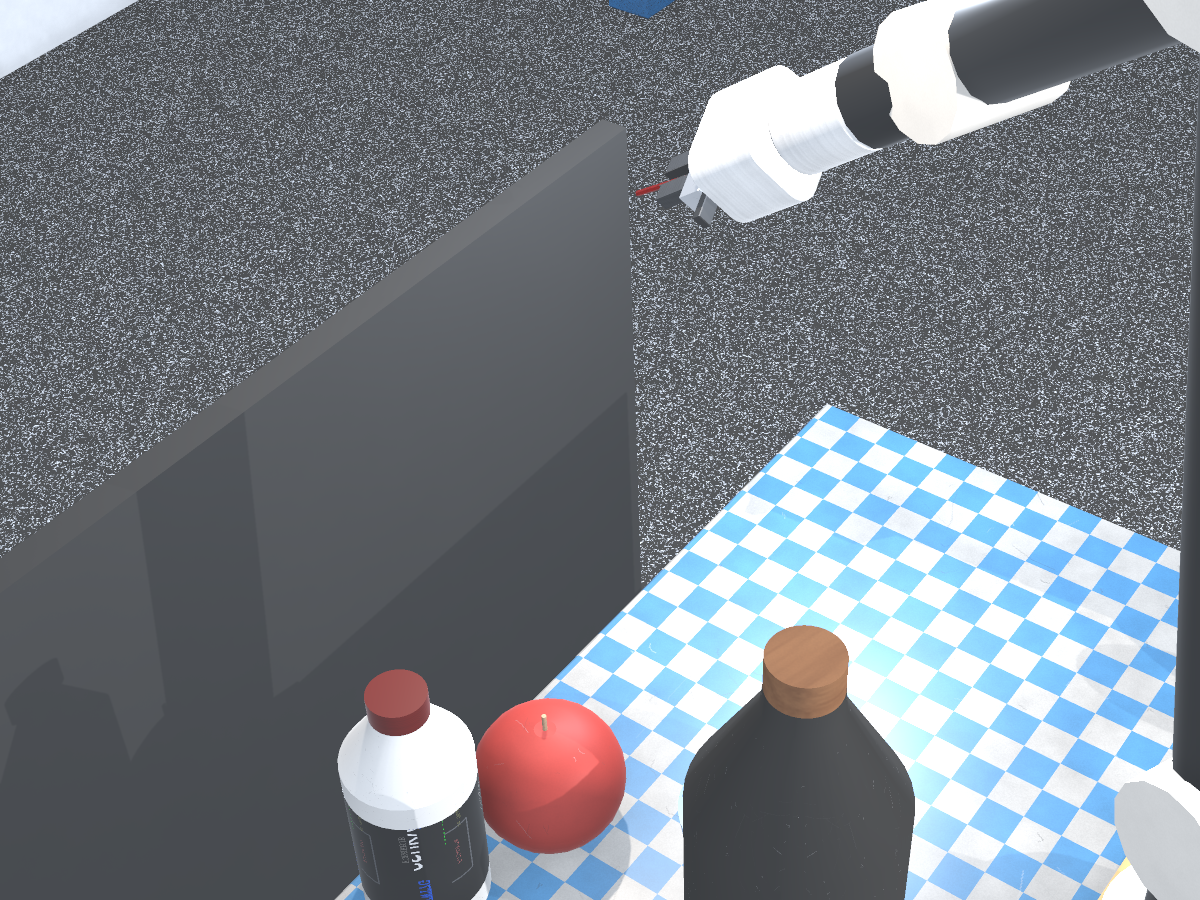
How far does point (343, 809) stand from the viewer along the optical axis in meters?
1.249

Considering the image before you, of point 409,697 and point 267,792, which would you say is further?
point 267,792

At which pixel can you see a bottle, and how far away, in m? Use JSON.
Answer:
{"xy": [414, 796], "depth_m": 0.853}

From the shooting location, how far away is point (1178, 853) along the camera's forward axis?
0.791 metres

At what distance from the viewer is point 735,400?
2.638 meters

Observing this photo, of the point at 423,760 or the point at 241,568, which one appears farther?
the point at 241,568

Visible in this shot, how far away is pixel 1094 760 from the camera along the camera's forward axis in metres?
0.990

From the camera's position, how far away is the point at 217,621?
1.055 meters

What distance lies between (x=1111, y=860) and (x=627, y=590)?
1.977 ft

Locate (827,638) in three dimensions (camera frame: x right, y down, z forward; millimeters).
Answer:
(81, 67, 644)

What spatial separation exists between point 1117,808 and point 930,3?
396mm

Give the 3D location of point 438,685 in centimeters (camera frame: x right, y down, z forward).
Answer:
(-11.5, 16.8, 129.1)

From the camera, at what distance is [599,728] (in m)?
0.936

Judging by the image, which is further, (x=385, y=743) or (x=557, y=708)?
(x=557, y=708)

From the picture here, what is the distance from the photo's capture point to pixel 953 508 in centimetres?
114.4

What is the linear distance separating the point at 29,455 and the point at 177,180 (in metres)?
0.725

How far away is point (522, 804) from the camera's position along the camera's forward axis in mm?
912

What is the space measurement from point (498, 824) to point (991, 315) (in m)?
1.993
